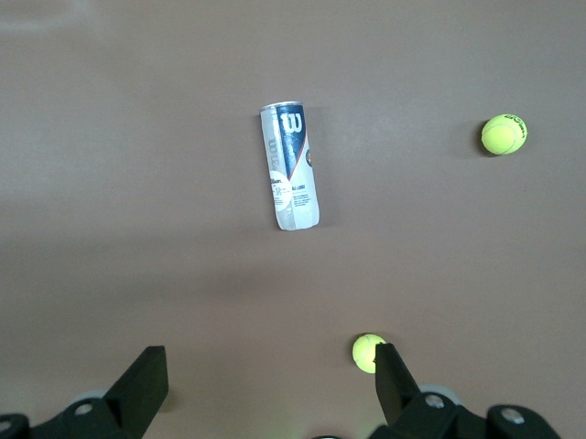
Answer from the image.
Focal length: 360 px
1. What is the Euclidean distance between the surface at (428, 318) and the surface at (96, 66)?
Just about 773 millimeters.
2. Camera-to-surface at (22, 248) range?
About 685 millimeters.
3. Between the surface at (509, 208) and the surface at (559, 99), what's the distance?
That's roughly 207 millimeters.
4. Kindly provide the distance between the surface at (355, 155) and the surface at (406, 347).
Around 387 millimeters, point to point.
5. How far does the surface at (559, 99) lie from the point of view of this shot?
The depth is 616 millimeters.
6. 300 millimeters — is the surface at (428, 318) closer than that to the camera? (yes/no)
No.
